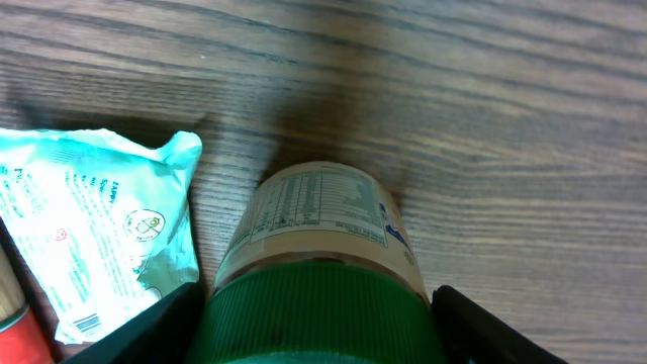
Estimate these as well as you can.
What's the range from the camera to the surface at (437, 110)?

About 5 inches from the camera.

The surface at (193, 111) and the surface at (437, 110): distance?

Best guess: 4 inches.

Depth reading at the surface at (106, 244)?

Close to 5 inches.

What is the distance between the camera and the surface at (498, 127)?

The surface at (498, 127) sits about 5 inches away.

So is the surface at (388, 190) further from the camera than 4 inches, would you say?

yes

